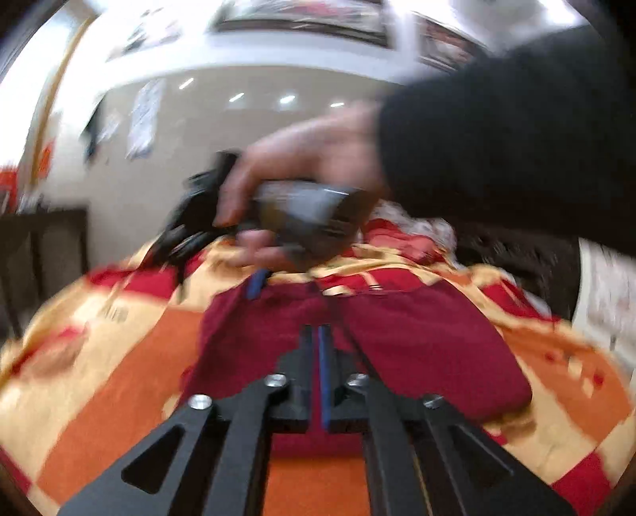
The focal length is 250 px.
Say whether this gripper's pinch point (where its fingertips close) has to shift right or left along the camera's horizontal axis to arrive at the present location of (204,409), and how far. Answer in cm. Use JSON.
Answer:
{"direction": "left", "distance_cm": 3.4}

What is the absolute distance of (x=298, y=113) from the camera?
1209mm

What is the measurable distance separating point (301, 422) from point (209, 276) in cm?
39.5

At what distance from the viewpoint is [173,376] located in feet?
0.68

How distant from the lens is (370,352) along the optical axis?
0.27m

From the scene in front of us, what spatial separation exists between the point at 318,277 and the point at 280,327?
0.914 feet

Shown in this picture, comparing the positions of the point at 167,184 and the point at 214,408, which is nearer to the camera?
the point at 214,408

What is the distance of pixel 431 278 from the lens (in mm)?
565

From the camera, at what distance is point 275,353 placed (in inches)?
10.45

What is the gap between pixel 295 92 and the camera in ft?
3.85

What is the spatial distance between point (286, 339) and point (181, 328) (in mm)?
142

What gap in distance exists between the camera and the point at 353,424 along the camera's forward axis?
0.06 meters

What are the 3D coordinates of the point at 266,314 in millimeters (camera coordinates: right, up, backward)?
(-68, -63, -321)

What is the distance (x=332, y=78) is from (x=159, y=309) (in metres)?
1.55

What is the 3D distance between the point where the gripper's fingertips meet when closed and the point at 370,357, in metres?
0.16

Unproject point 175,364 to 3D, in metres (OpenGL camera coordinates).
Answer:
(-0.157, -0.109, -0.224)

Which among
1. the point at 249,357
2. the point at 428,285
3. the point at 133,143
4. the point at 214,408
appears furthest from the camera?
the point at 133,143

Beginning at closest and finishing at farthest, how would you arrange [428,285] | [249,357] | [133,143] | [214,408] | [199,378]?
1. [214,408]
2. [199,378]
3. [249,357]
4. [428,285]
5. [133,143]

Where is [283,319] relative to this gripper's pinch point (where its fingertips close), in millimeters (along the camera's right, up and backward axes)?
(-43, -35, -187)

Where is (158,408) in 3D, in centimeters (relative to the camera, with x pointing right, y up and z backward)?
(-14.6, -13.1, -16.3)

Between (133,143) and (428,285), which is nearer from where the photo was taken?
(428,285)

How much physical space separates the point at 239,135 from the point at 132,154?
72.5 cm

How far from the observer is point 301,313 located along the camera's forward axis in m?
0.33

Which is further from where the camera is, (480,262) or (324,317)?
(480,262)

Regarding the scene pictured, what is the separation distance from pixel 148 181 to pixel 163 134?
30.2 cm

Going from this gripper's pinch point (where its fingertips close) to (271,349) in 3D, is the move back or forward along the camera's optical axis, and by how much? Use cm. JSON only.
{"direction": "forward", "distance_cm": 14.1}

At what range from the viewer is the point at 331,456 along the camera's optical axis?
146mm
